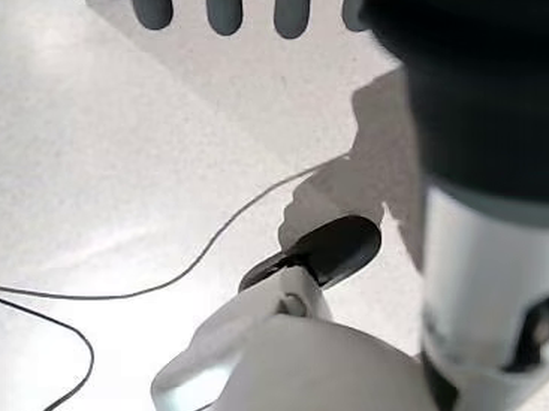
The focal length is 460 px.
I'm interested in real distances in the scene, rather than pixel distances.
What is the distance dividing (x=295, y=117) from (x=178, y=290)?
0.295 metres

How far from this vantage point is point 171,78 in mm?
669

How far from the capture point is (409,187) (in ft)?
2.113

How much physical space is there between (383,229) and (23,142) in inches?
20.90

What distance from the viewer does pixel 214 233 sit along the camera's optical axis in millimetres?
641

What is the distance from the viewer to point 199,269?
63.4 centimetres

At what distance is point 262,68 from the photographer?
670 millimetres

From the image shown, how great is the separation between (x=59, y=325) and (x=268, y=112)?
0.411m

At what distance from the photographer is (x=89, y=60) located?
26.47 inches

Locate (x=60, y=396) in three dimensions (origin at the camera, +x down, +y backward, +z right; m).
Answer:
(0.249, -0.609, -0.280)

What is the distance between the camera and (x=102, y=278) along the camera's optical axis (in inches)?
24.84

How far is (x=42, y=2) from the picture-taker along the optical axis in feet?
2.244

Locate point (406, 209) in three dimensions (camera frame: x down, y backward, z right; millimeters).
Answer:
(5, -640, 181)

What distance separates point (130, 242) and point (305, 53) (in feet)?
1.226

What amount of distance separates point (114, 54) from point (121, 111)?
0.294 feet

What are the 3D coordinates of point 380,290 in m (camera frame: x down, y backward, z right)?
(0.112, -0.623, 0.141)

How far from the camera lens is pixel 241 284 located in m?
0.619

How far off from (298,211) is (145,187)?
22.0 cm
